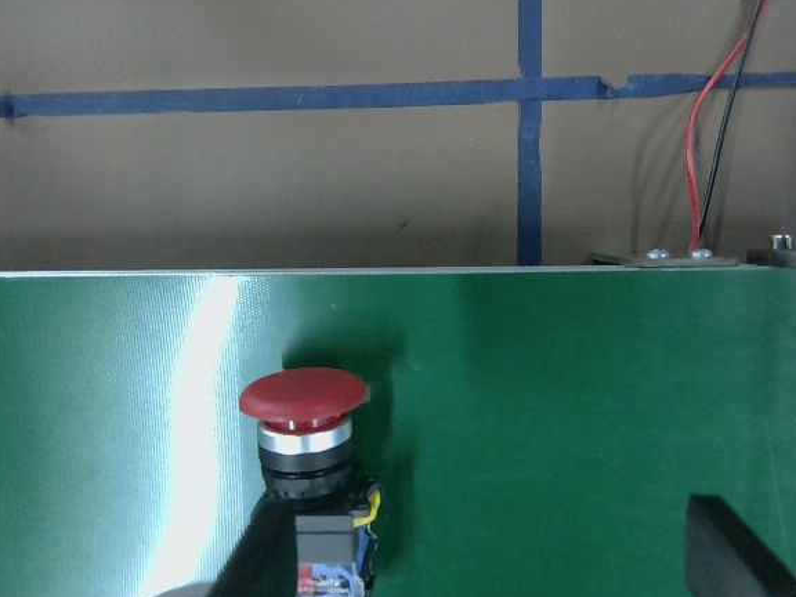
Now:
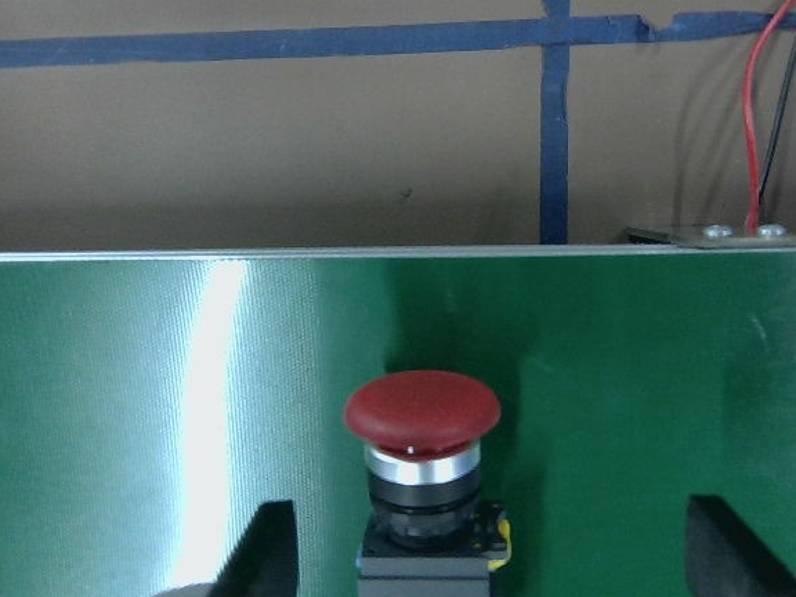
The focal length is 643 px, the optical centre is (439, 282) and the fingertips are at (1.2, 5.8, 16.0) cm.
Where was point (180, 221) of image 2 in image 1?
[204, 246]
